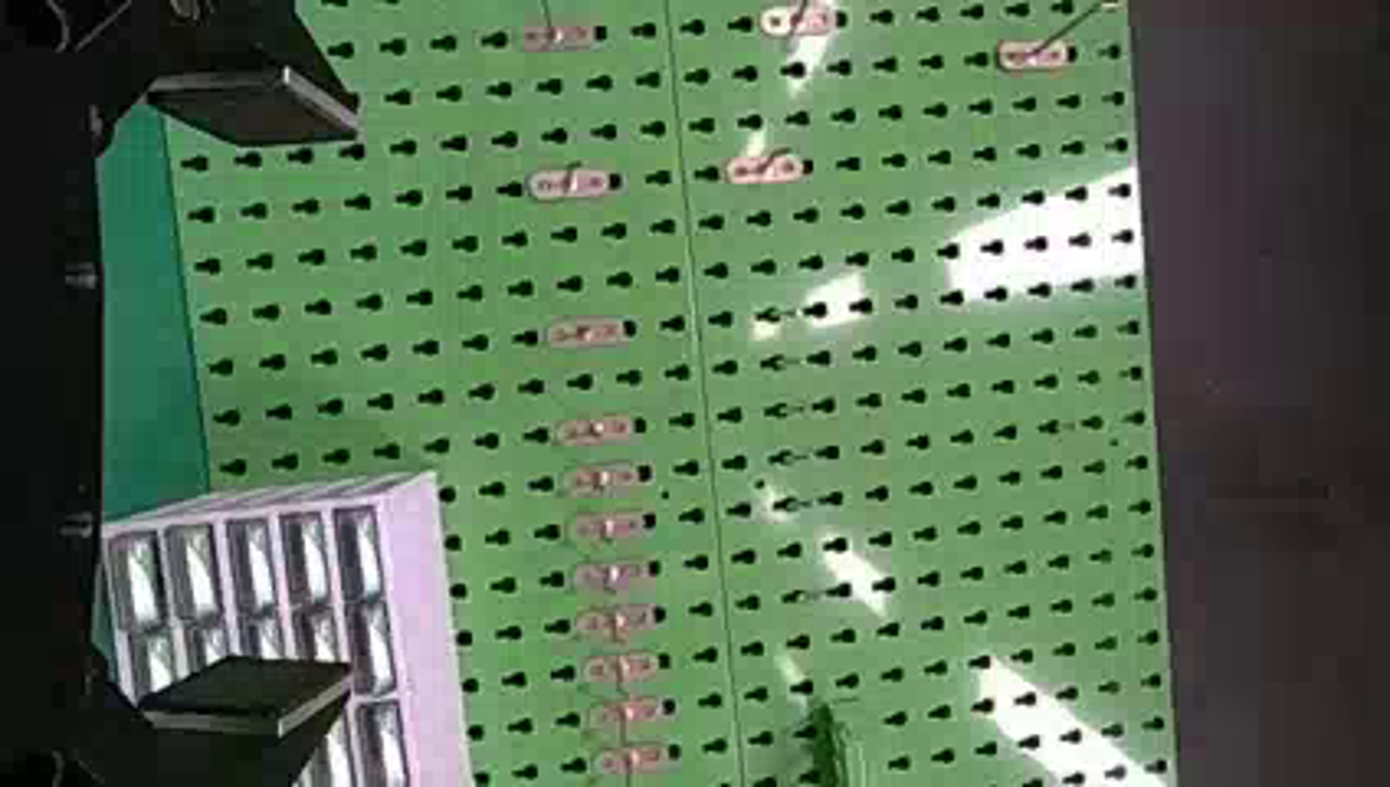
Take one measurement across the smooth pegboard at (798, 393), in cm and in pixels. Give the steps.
Real span ≈ 98.1 cm
Edges: (204, 393), (1149, 393)
Apparent span = 1149 - 204 = 945 px
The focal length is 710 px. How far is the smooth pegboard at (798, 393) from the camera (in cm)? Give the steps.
Distance from the camera = focal length · real span / apparent span = 710 · 98.1 / 945 = 73.7 cm
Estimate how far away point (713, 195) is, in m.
0.72
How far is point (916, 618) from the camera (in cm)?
75.8
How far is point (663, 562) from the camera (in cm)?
73.2
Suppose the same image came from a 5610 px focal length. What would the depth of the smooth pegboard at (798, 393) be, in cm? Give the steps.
Distance from the camera = focal length · real span / apparent span = 5610 · 98.1 / 945 = 582.4 cm
